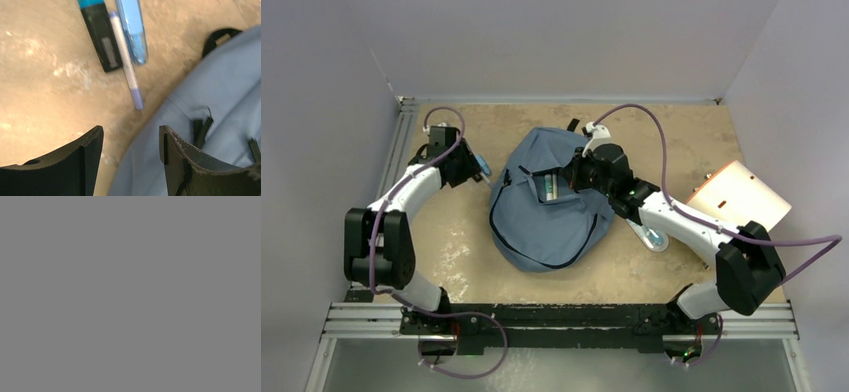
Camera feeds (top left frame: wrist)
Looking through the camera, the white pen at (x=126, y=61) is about 21.3 centimetres away.
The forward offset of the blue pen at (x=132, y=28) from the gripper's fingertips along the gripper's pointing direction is 11.6 centimetres.
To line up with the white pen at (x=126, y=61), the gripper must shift left.
